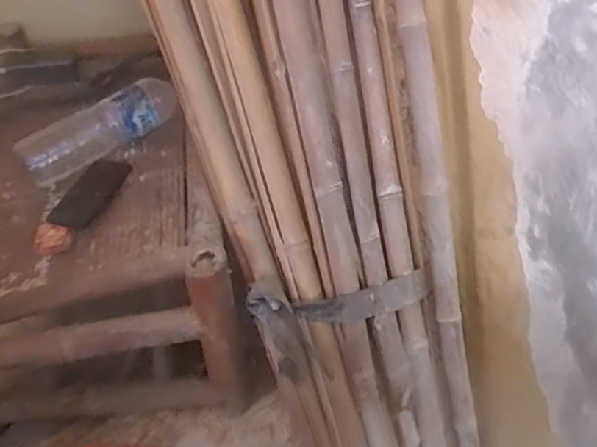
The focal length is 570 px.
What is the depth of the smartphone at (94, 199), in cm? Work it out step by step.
Edges: (119, 161), (64, 226)
Actual size across the line of sight ≈ 14.2 cm
Size in pixels = √((119 − 64)² + (226 − 161)²) = 85 px
Distance from the camera = focal length × actual size ÷ size in pixels = 570 × 14.2 ÷ 85 = 95.2 cm
